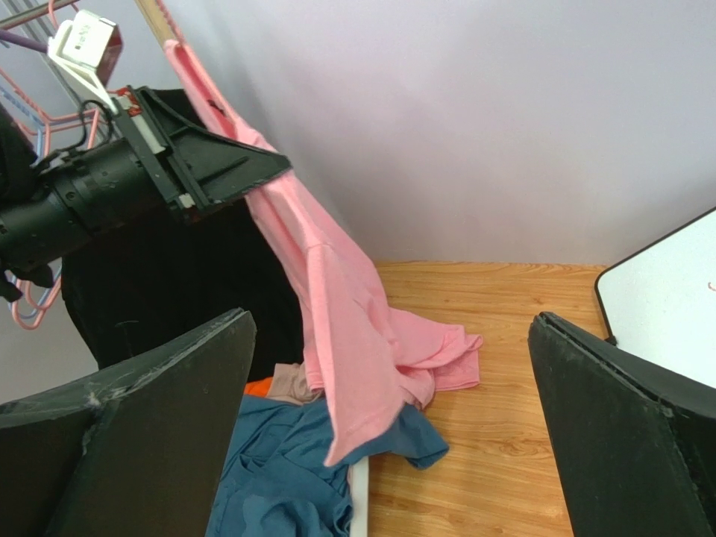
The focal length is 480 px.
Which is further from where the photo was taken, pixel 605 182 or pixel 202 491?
pixel 605 182

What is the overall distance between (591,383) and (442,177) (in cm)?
69.1

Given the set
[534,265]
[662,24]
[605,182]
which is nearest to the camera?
[662,24]

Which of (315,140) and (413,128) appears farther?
(315,140)

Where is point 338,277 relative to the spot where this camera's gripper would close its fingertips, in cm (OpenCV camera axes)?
(-2.5, -0.9, 26.3)

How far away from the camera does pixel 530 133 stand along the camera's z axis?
66.0 cm

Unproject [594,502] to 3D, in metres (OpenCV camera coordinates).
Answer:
(0.050, 0.050, 0.099)

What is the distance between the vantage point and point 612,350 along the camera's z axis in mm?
104

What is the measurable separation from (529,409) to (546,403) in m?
0.551

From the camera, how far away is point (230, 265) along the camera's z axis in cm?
85.1

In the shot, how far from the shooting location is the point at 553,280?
77.5cm

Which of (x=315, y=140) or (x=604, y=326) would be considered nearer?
(x=604, y=326)

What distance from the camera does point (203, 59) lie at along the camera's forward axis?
766 mm

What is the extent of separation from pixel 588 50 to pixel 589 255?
0.335 m

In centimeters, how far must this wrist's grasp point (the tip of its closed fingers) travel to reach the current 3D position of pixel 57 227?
28.9

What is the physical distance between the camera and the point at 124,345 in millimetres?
605

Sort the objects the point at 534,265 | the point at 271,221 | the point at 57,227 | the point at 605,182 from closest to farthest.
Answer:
1. the point at 57,227
2. the point at 271,221
3. the point at 605,182
4. the point at 534,265

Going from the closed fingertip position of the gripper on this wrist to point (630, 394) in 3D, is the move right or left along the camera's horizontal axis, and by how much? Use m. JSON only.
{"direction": "right", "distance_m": 0.040}

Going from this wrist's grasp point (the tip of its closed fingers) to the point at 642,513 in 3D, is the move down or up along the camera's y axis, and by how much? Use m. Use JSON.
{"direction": "down", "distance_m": 0.025}

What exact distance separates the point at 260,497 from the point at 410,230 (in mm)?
493

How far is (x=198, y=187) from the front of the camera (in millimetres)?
367

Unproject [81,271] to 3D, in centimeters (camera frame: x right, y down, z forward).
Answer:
(-30.4, 0.4, 54.9)

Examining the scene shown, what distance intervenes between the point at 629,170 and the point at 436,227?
316 millimetres

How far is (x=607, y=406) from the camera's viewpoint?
9.2 cm

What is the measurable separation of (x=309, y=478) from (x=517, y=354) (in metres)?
0.342

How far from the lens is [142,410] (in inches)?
3.58

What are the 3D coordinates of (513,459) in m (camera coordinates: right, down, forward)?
(0.195, 0.239, 0.587)
